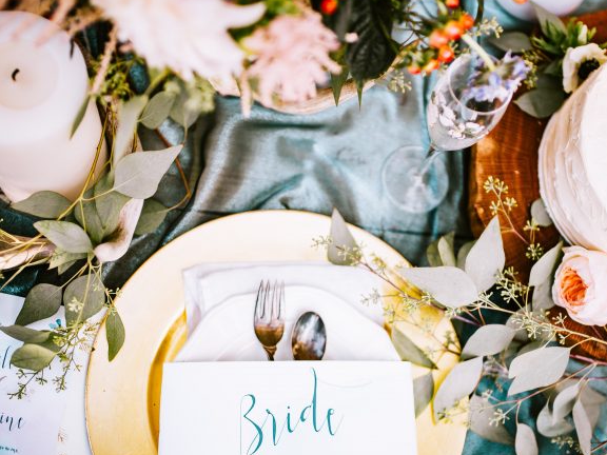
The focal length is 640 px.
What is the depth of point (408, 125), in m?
0.682
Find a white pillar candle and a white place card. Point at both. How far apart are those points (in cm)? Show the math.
White pillar candle: at (21, 102), depth ≈ 44.3 cm
White place card: at (286, 411), depth ≈ 52.8 cm
Gap in the image plane ≈ 29.4 cm
Depth gap = 52.8 - 44.3 = 8.5 cm
Straight-line distance = √(gap in the image plane² + depth gap²) = √(29.4² + 8.5²) = 30.6 cm
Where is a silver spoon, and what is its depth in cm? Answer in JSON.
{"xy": [306, 351], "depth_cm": 54.7}
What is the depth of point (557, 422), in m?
0.610
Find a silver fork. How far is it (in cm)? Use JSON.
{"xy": [269, 329], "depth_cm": 54.4}
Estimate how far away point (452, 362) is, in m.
0.574
